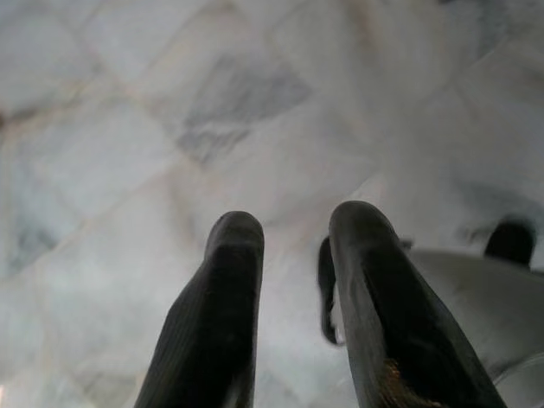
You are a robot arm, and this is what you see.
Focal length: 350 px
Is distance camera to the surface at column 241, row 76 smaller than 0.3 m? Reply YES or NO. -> NO
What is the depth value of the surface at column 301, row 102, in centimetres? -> 64.0 cm
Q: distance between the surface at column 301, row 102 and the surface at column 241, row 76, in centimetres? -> 12.0 cm
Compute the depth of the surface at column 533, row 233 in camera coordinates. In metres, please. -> 0.614 m
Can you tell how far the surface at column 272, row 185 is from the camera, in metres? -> 0.643 m
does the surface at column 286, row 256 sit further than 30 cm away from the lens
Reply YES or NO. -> YES
